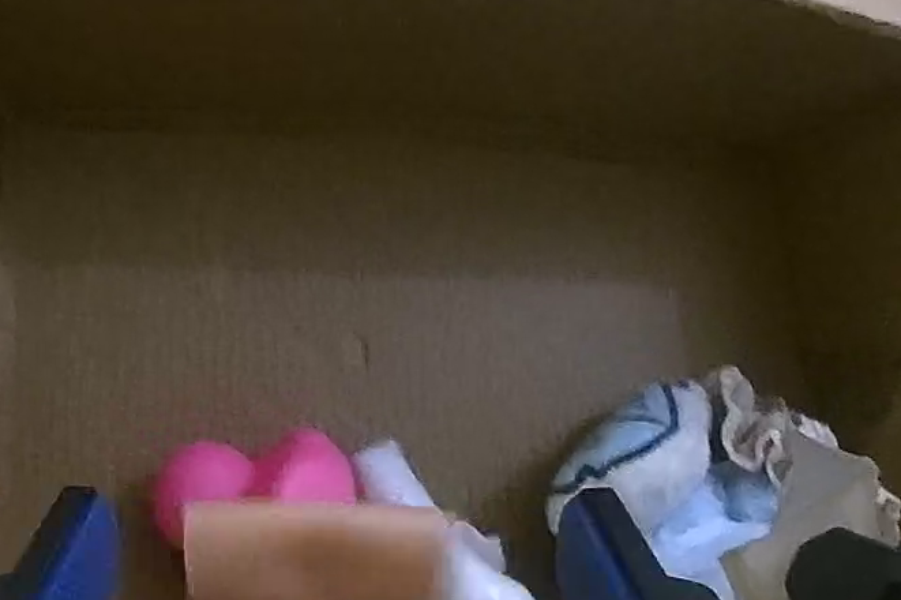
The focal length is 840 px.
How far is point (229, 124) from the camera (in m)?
0.243
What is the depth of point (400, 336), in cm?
24.2
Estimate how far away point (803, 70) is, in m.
0.207
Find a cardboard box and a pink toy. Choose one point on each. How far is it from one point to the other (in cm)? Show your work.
Cardboard box: at (342, 53), depth ~ 20.5 cm
Pink toy: at (304, 467), depth ~ 18.5 cm
Difference across the image ~ 9.9 cm
Depth difference = 20.5 - 18.5 = 2.0 cm
Total distance = sqrt(difference across the image**2 + depth difference**2) = sqrt(9.9**2 + 2.0**2) = 10.1 cm
